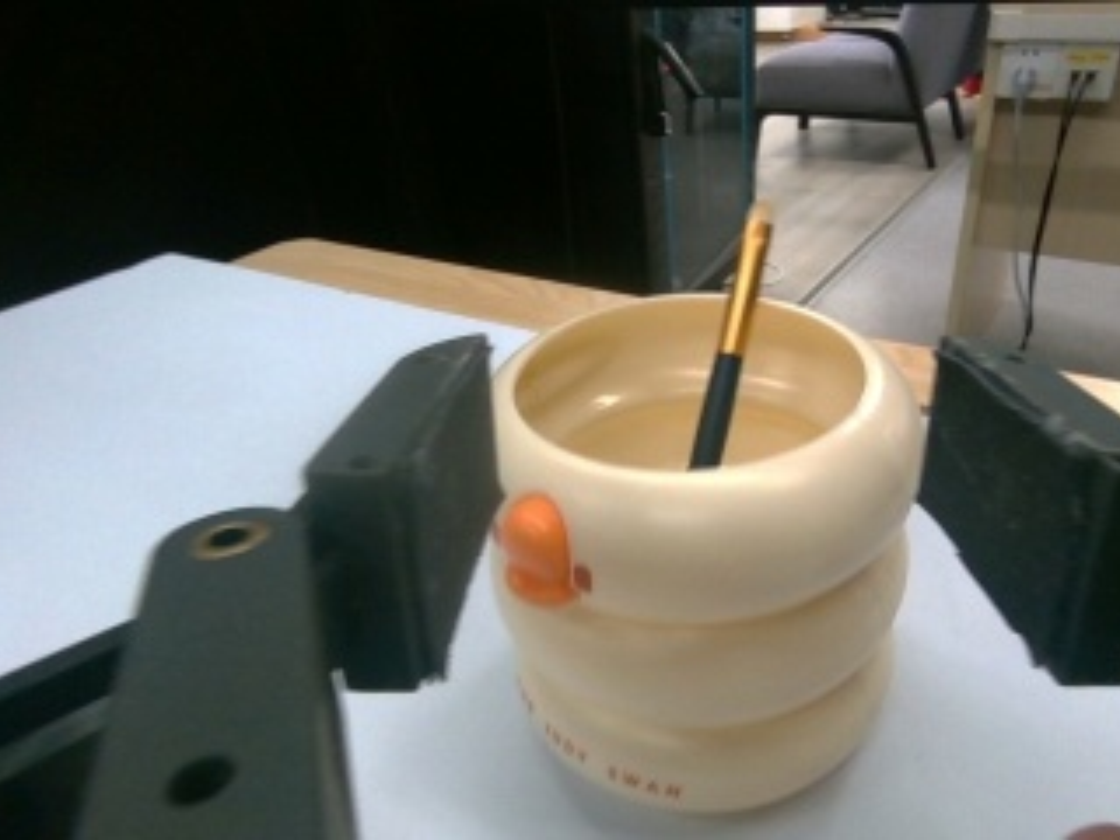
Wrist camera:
As seen in the photo, which lies farther from the camera: the small orange duck located at (533, 544) or the thin brush located at (729, 344)? Answer in a sentence.
Answer:
Of the small orange duck located at (533, 544) and the thin brush located at (729, 344), the more distant from the viewpoint is the thin brush.
